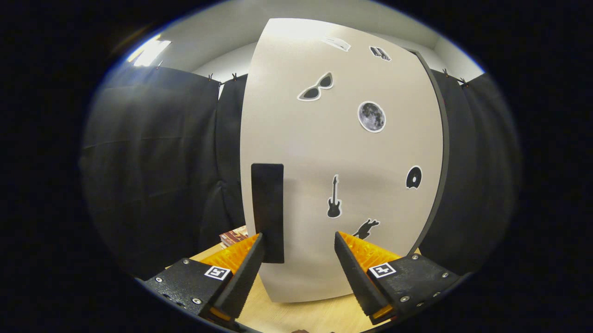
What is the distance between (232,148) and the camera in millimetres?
964

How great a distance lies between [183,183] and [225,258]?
3.274 ft

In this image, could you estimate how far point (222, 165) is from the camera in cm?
100.2

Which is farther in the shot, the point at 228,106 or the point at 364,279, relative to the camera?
the point at 228,106

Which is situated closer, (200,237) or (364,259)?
(364,259)

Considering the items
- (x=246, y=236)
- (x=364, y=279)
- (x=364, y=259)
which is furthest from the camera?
(x=246, y=236)

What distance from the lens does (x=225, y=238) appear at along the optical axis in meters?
0.571

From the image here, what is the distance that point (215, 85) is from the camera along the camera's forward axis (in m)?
0.951

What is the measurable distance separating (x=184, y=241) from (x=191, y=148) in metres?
0.769

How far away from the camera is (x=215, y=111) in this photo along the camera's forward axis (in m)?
0.991

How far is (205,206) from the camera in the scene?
917mm

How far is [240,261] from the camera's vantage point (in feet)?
0.300

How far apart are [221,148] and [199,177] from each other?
295 millimetres

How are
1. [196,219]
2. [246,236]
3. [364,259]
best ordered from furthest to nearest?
[196,219], [246,236], [364,259]

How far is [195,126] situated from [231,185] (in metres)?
0.577

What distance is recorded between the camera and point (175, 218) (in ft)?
2.300

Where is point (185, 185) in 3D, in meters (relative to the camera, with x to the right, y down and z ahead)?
(-0.767, 0.101, 0.797)

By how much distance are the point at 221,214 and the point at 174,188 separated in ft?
1.397

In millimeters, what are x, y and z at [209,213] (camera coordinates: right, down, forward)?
(-666, 348, 931)

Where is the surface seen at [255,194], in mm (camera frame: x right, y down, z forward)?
(-49, 28, 162)

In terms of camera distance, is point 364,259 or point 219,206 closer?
point 364,259

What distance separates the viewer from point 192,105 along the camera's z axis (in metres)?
0.801

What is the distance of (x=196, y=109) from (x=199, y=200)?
0.772 metres
